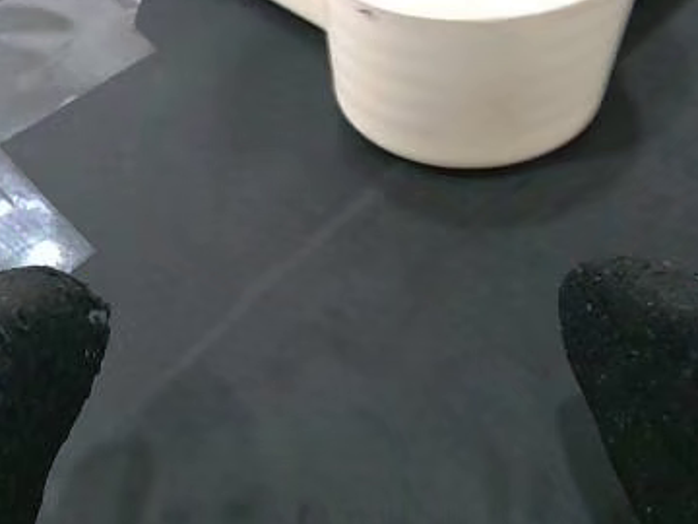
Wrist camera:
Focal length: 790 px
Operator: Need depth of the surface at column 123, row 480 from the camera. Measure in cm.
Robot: It's 13.5 centimetres away.
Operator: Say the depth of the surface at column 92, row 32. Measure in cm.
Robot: Approximately 22.1 centimetres.
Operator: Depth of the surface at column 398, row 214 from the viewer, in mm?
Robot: 168 millimetres.
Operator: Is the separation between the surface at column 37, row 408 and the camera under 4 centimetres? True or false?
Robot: false
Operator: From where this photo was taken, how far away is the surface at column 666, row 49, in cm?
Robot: Maybe 19.5 centimetres.
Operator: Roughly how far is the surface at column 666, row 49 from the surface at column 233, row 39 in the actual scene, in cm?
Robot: Straight line: 11.0 centimetres.
